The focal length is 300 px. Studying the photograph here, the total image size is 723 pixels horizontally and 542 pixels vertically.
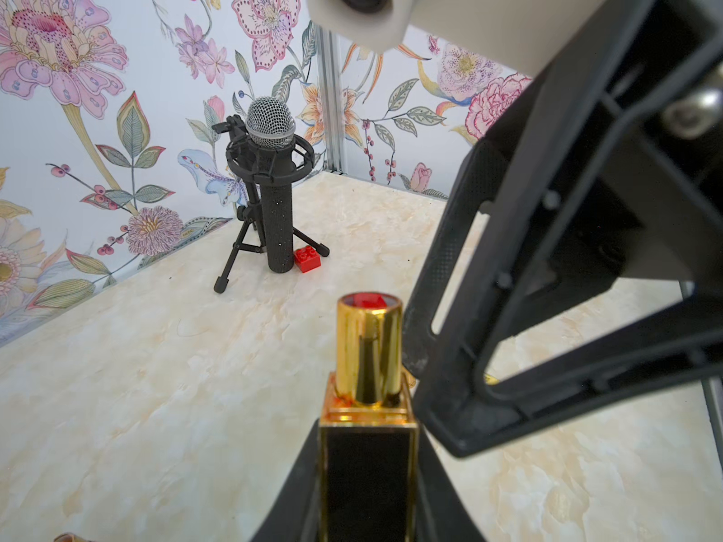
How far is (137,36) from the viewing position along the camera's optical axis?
1.414 ft

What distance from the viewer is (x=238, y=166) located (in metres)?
0.330

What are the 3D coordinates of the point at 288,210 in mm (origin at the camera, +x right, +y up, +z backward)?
(-97, 76, -408)

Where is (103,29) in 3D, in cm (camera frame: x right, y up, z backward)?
(-33.9, 29.8, -40.1)

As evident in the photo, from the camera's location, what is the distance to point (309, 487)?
0.226 ft

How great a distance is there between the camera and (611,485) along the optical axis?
252 mm

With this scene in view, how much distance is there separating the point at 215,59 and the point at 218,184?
0.661ft

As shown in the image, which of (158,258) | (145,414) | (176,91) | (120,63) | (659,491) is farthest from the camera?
(158,258)

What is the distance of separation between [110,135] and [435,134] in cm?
57.8

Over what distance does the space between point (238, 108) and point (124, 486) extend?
0.566m

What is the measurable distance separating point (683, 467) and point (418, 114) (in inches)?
25.46

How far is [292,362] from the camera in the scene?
1.161 feet

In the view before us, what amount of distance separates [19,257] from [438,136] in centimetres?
71.4

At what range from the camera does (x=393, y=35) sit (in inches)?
3.28

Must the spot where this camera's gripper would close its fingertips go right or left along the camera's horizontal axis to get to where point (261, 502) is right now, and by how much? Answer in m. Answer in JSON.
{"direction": "left", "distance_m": 0.084}

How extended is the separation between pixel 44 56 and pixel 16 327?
332 mm

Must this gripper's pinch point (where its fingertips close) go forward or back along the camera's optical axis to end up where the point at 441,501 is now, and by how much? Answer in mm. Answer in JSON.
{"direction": "back", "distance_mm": 32}

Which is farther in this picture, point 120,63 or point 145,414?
point 120,63

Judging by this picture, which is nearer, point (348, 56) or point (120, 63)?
point (120, 63)

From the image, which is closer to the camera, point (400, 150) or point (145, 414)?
point (145, 414)

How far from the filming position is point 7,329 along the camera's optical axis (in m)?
0.421

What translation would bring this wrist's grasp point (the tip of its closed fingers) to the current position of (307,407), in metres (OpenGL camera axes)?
(-0.057, -0.081, -0.217)

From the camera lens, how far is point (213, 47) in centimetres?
51.8

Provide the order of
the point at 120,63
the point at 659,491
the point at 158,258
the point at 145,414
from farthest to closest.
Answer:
1. the point at 158,258
2. the point at 120,63
3. the point at 145,414
4. the point at 659,491

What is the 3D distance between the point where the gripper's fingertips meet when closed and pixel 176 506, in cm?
25.6

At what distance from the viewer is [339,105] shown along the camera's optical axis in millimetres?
762

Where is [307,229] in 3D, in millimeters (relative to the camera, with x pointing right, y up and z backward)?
(-100, 73, -571)
